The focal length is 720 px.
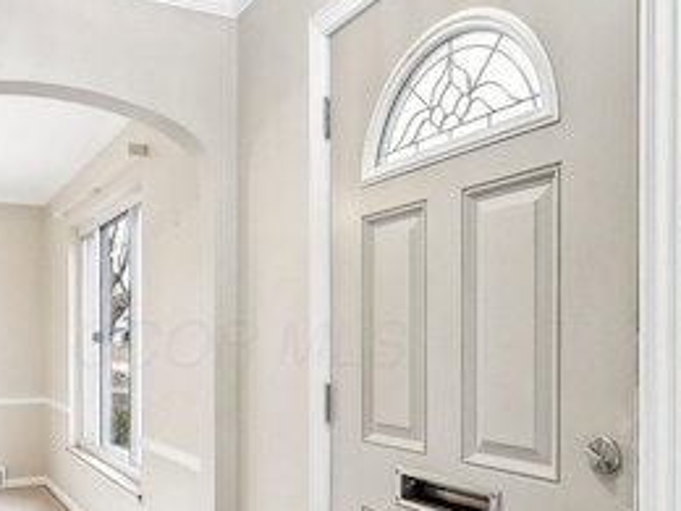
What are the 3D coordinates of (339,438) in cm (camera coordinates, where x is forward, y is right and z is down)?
(201, -1, 52)

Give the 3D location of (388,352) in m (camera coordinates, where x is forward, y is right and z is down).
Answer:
(1.86, 0.11, 0.26)

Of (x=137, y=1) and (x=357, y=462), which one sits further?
(x=137, y=1)

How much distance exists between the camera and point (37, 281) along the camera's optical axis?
6.04 metres

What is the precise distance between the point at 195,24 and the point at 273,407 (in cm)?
140

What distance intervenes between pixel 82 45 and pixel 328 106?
92 cm

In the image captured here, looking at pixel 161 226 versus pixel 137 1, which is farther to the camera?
pixel 161 226

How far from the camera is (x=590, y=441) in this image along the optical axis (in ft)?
4.41

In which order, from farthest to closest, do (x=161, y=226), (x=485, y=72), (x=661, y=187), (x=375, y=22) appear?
(x=161, y=226)
(x=375, y=22)
(x=485, y=72)
(x=661, y=187)

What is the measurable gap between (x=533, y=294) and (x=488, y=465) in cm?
37

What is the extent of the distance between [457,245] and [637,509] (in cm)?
66

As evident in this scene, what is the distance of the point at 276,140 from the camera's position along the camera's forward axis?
240cm

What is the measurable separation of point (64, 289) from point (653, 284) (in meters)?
5.04

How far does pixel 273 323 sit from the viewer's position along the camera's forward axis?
92.6 inches

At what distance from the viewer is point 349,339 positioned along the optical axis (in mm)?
2000

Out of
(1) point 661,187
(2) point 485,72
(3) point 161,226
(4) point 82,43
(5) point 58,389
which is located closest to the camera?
(1) point 661,187

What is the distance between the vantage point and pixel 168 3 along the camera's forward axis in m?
2.61

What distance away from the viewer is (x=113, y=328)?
4.72 meters

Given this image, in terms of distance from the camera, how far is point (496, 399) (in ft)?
5.08

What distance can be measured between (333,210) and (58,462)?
14.3 ft

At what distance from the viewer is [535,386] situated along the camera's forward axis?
1471mm

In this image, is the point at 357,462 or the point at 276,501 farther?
the point at 276,501

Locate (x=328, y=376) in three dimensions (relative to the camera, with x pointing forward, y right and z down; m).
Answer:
(2.07, -0.05, 0.35)
